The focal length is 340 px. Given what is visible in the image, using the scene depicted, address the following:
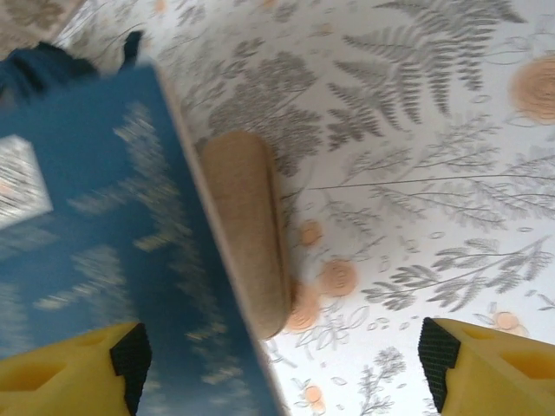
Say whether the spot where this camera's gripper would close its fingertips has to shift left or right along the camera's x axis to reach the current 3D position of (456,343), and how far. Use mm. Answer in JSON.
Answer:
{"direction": "right", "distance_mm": 39}

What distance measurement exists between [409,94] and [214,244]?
0.623 ft

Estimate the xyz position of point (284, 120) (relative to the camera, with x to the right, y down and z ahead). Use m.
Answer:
(0.004, -0.072, 0.277)

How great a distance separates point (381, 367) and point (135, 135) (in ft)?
0.691

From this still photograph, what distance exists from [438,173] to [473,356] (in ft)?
0.560

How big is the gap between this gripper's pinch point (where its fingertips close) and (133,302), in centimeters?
4.7

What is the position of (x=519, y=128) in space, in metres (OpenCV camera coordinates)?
(0.143, -0.047, 0.200)

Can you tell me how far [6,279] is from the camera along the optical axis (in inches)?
3.97

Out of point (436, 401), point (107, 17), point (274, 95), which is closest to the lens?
point (436, 401)

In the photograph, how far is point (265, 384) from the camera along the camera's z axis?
0.336ft

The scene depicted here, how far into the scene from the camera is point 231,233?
24.6 cm

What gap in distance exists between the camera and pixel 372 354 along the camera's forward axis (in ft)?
0.753

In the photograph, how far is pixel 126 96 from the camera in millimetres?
105

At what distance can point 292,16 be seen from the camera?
11.06 inches

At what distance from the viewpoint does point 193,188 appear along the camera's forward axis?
0.105 m

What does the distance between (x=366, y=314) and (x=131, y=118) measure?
7.69 inches

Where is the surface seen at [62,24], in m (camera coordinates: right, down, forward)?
(-0.295, -0.249, 0.454)

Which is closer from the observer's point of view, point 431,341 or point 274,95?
point 431,341

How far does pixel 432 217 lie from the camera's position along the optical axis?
0.219 meters

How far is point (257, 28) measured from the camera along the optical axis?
297 millimetres

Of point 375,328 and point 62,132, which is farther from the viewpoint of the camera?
point 375,328

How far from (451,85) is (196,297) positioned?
21.0 centimetres

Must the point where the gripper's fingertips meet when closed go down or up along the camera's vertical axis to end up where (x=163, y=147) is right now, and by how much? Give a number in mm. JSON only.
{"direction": "up", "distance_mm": 54}

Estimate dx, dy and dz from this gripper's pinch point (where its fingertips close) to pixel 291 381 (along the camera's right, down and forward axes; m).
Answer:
(0.008, 0.096, 0.162)

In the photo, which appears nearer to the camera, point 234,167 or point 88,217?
point 88,217

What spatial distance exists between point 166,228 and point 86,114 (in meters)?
0.042

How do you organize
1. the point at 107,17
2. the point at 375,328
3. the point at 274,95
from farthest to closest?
the point at 107,17 → the point at 274,95 → the point at 375,328
